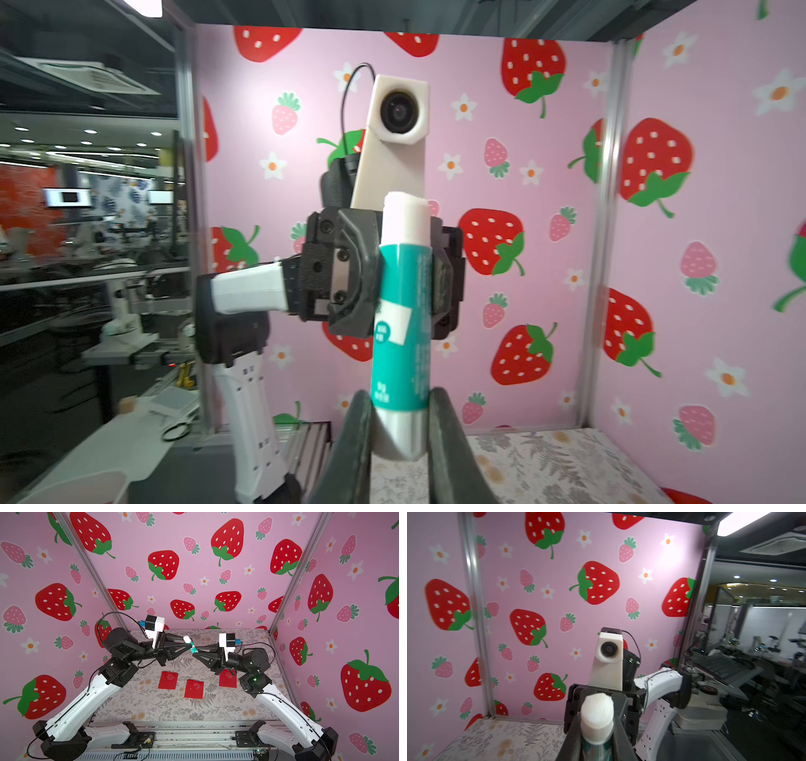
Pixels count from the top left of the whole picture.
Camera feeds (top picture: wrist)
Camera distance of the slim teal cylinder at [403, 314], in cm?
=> Looks like 9.2cm.
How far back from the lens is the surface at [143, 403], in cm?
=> Close to 84.3cm.
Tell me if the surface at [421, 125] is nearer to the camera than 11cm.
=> No.
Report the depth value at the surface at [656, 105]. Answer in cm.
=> About 64.0cm.
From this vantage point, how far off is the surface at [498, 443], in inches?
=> The camera is 28.7in from the surface at [498, 443].
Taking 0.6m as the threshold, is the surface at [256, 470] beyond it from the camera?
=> No.
